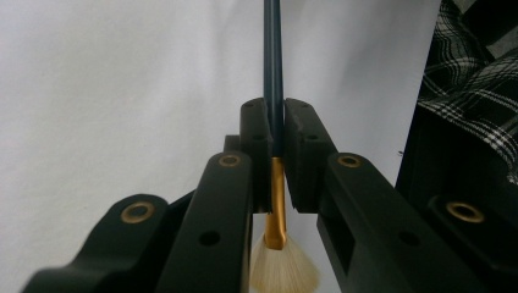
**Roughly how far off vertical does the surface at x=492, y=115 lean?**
roughly 55 deg

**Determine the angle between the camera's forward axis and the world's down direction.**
roughly 13 deg

